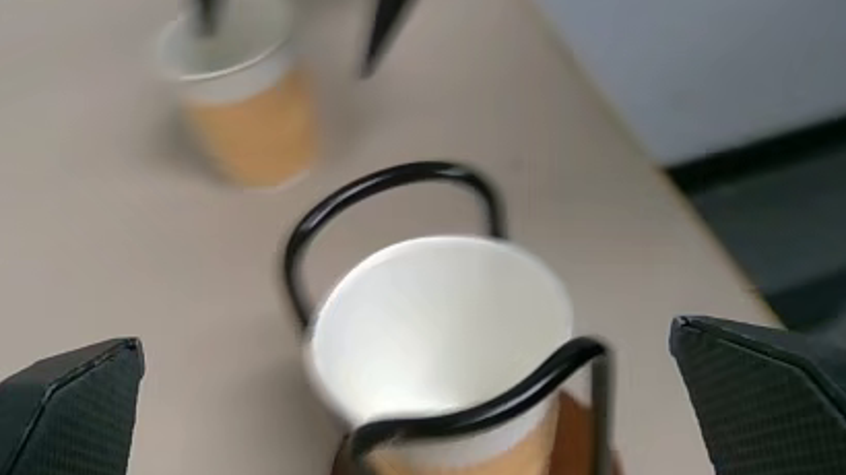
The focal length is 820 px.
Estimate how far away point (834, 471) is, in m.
0.072
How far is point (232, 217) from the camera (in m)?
0.404
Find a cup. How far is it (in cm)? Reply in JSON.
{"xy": [242, 85], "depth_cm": 36.2}
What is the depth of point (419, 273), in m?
0.245
